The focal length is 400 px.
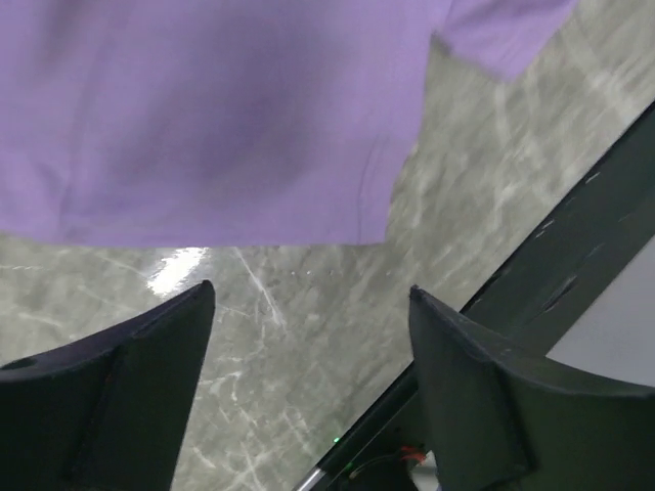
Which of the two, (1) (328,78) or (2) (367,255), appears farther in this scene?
(2) (367,255)

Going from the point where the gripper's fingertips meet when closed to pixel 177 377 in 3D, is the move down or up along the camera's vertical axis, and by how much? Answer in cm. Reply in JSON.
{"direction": "down", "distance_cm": 2.0}

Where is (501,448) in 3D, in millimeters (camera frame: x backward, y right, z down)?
(-70, 31, 35)

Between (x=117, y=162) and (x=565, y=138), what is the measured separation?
0.306 metres

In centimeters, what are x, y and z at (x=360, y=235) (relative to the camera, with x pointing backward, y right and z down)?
(-26.8, 2.3, -0.8)

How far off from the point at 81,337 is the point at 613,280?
443 millimetres

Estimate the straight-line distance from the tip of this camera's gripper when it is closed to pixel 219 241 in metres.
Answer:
0.105

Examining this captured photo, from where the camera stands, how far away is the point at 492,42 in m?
0.250

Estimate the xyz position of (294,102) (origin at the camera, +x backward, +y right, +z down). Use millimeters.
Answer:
(-221, -18, -81)

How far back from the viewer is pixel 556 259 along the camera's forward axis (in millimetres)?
340

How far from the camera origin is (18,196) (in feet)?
0.628

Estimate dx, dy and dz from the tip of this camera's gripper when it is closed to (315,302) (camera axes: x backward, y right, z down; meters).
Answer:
(-0.125, -0.001, 0.019)

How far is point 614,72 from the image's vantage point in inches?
11.58

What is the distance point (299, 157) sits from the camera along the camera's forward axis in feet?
0.766

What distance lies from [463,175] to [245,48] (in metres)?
0.165

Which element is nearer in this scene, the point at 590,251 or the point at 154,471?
the point at 154,471

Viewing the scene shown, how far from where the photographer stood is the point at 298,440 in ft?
1.033

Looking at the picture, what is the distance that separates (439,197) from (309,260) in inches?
3.98

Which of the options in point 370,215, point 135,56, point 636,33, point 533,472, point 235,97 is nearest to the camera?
point 533,472

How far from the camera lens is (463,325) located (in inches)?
4.16

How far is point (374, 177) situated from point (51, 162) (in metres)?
0.175

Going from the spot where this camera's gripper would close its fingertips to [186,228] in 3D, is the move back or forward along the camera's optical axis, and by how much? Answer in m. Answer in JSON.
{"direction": "forward", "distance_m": 0.076}

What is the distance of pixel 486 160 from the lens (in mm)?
282

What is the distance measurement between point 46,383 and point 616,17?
37.5 cm

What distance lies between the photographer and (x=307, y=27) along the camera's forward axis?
210mm

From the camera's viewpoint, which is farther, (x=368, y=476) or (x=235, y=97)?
(x=368, y=476)

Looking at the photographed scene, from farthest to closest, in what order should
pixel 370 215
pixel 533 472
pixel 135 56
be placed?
pixel 370 215
pixel 135 56
pixel 533 472
